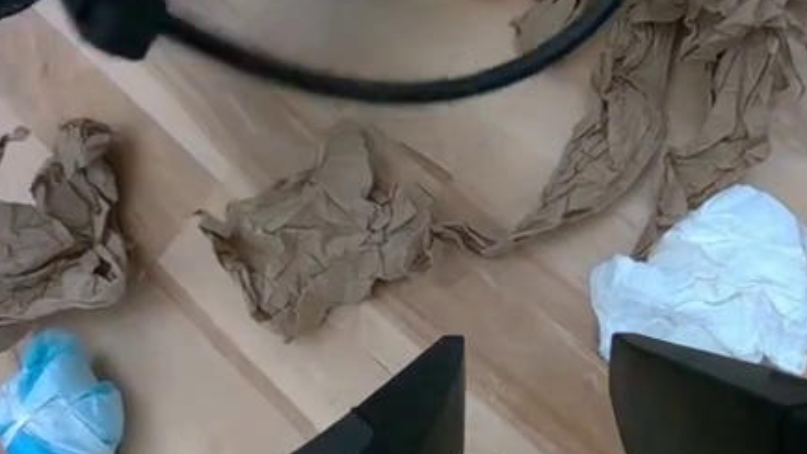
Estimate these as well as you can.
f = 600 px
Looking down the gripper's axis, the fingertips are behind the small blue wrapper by 9.0 cm.
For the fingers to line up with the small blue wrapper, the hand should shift 16.8 cm to the left.
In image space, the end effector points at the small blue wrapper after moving down.
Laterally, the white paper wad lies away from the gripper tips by 6.4 cm to the right.
